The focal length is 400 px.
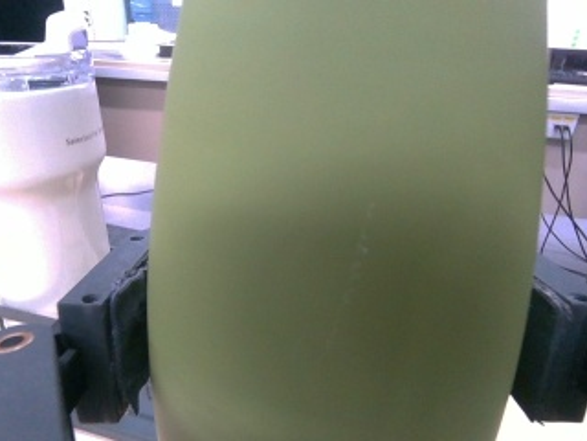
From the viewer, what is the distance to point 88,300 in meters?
0.070

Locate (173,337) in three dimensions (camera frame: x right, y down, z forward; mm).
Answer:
(-20, 19, 65)

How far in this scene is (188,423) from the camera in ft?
0.223

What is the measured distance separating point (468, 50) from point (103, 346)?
73 mm

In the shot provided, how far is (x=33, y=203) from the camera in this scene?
0.223 m

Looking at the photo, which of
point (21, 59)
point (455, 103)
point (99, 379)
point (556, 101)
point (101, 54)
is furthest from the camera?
point (101, 54)

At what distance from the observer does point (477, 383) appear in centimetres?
6.3

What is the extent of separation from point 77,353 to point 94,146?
0.666 feet

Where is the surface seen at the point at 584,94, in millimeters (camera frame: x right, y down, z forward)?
(880, -381, 1234)

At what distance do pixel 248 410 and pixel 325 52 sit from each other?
2.12 inches

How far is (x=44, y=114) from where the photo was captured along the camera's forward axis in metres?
0.209

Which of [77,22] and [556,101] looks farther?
[556,101]

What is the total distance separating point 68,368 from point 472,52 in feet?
0.254

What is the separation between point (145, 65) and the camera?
1536 millimetres

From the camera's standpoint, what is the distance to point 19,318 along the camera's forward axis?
0.812 feet

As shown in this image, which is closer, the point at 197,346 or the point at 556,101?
the point at 197,346

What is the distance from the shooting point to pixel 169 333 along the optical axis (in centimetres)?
6.5

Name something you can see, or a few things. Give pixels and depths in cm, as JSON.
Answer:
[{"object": "tumbler", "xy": [28, 173], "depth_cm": 21.1}, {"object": "green bottle", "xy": [349, 212], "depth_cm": 5.3}]
